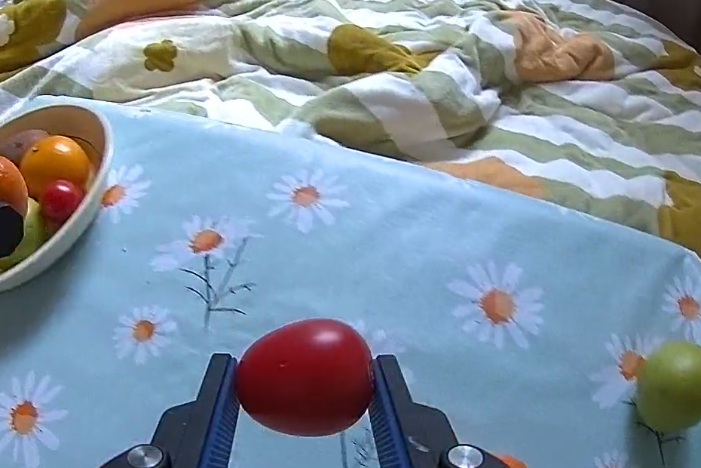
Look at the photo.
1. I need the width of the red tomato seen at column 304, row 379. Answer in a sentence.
My estimate is 0.034 metres.
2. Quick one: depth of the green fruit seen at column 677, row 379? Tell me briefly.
Somewhere near 0.174 metres.
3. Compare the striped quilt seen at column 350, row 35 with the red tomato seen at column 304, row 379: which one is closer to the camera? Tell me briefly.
Going with the red tomato.
